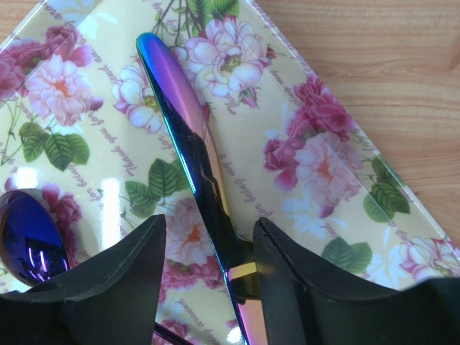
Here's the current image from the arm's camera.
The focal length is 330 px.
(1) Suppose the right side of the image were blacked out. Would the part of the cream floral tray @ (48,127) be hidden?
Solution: no
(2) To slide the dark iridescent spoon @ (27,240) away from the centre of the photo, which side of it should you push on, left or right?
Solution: right
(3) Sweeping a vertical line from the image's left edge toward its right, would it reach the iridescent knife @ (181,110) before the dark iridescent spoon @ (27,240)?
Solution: no
